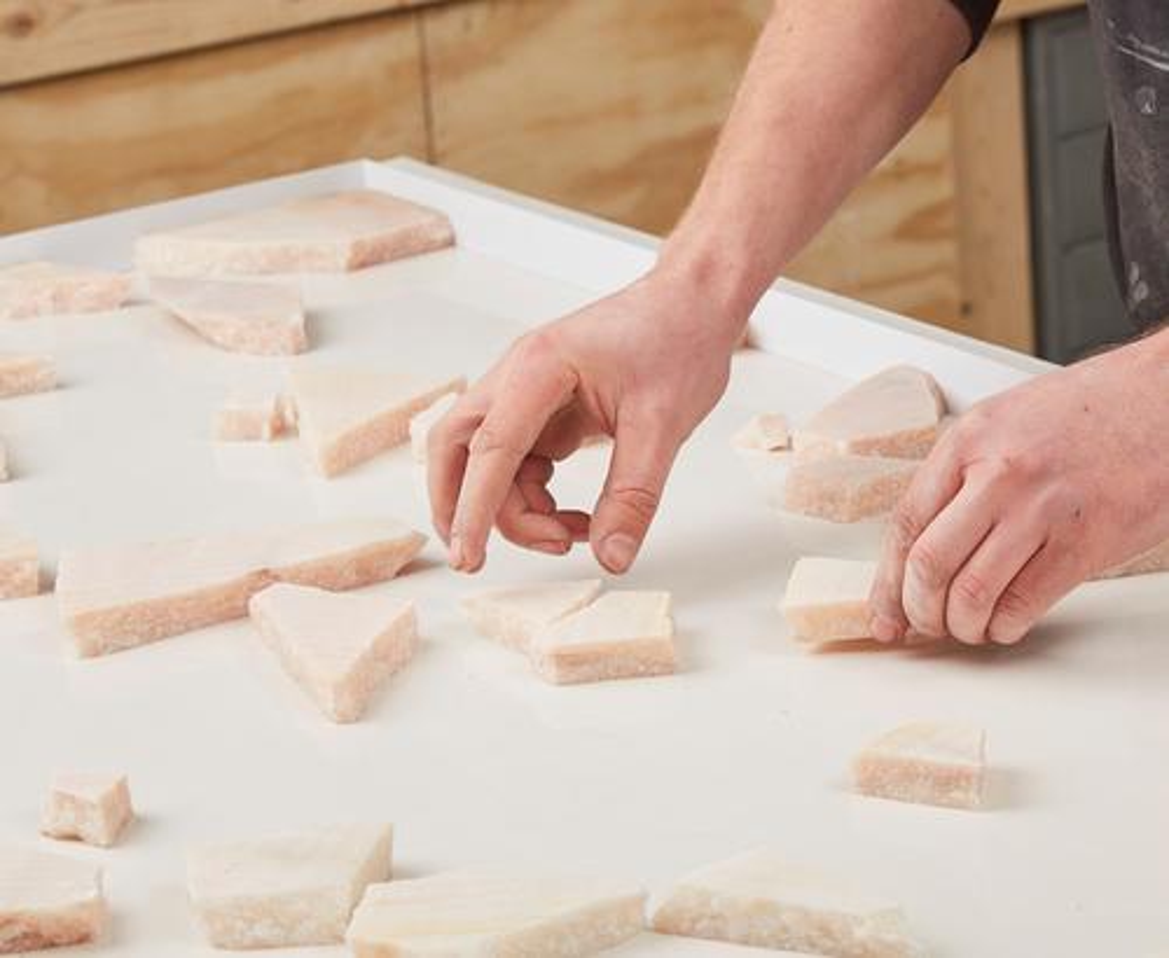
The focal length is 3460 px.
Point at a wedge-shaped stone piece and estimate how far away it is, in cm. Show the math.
Position in the image: (216, 575)
Opposite edges: (61, 608), (422, 538)
Size in the image = sqrt((422 - 61)^2 + (608 - 538)^2) = 368 px
True size: about 21.0 cm
Distance from the camera = focal length * true size / size in the image = 3460 * 21.0 / 368 = 197.4 cm
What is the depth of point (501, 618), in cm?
191.7
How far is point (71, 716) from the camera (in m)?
1.876
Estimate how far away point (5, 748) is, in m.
1.845
